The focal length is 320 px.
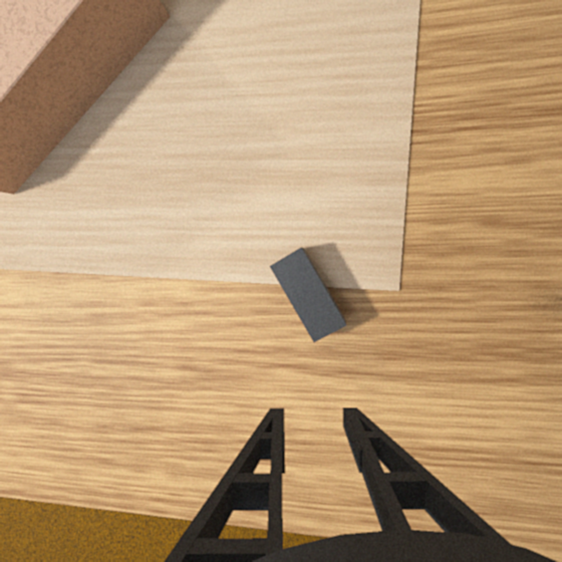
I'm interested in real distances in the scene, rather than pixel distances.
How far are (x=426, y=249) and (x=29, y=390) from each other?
33.6cm

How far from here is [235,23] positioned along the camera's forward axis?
0.709 ft

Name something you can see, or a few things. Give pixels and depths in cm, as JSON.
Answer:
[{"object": "box", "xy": [60, 69], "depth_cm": 20.1}, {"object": "block", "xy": [308, 294], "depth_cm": 20.3}]

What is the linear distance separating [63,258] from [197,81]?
0.170 m

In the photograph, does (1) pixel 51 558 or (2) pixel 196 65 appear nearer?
(2) pixel 196 65

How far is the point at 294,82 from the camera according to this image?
21.3 centimetres

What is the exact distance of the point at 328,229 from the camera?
217 mm

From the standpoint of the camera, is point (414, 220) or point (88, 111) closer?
point (414, 220)

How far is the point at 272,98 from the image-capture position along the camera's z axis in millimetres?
216

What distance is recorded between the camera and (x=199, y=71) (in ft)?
0.731

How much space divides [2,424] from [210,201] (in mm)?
270

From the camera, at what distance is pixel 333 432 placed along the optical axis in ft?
0.754

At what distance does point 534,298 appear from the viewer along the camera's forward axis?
0.201m

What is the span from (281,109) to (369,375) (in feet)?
0.634

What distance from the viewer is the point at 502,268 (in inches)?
7.99

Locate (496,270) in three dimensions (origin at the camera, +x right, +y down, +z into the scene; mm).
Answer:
(138, -7, 204)

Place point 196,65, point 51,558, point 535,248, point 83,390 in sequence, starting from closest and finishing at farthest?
point 535,248, point 196,65, point 83,390, point 51,558

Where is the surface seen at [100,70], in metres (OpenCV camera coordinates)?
(-0.125, -0.146, 0.220)
